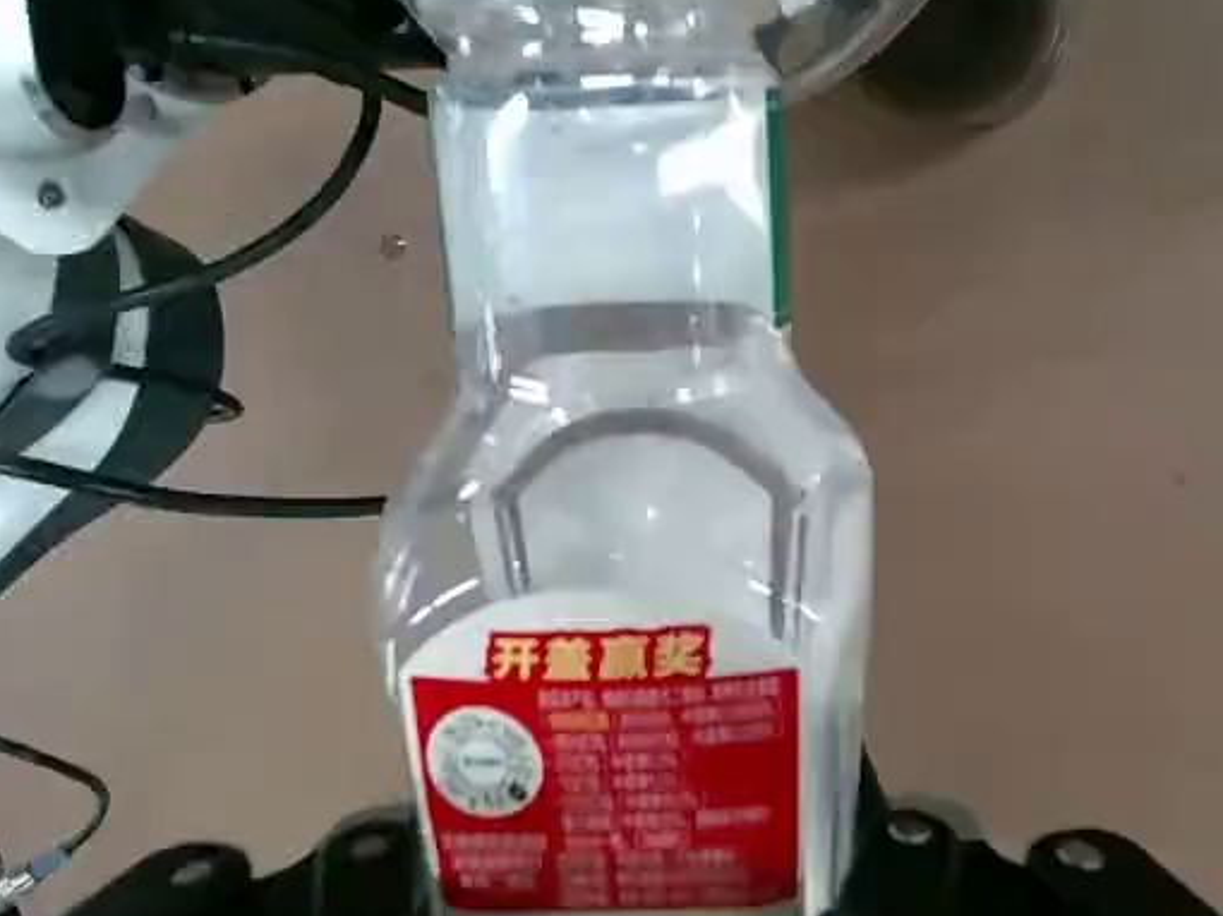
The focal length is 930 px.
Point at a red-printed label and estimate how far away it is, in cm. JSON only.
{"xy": [605, 778], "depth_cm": 9.5}
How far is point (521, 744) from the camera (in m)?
0.095
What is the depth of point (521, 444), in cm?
9.8
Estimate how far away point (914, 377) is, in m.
0.520
